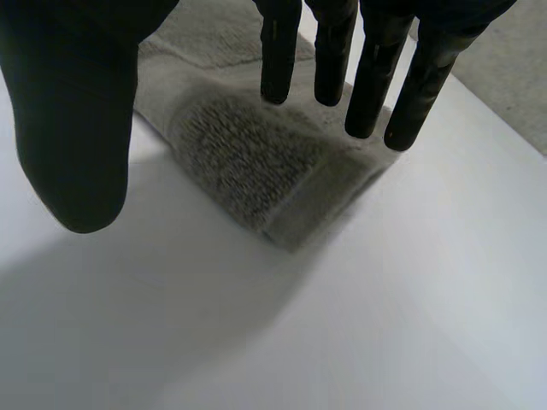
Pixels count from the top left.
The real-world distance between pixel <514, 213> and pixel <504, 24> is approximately 335 mm.
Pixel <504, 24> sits 525 mm from the camera.
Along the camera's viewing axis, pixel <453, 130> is 435 mm out.
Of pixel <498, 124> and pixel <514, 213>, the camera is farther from pixel <498, 124>.
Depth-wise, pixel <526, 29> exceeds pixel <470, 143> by 75 mm.
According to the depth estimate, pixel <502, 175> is 430 mm from the camera.
